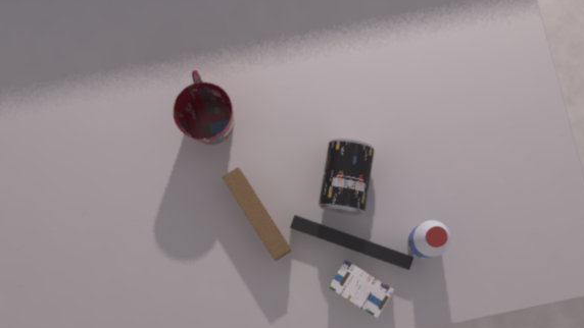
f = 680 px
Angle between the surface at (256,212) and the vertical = 90 deg
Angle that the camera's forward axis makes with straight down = 10 deg
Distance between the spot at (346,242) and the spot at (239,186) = 19.1 cm
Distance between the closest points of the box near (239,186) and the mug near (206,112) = 5.4 cm
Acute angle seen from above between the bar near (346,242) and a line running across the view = 20 deg
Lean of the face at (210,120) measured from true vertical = 90 deg
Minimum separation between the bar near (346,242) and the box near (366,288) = 1.9 cm
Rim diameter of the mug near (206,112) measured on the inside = 9.0 cm
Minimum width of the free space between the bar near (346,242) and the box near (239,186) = 1.7 cm
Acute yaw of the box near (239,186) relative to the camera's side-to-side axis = 58 deg
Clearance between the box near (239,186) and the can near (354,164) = 7.4 cm
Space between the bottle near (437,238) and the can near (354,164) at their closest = 8.0 cm
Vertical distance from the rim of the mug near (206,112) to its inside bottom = 8.0 cm
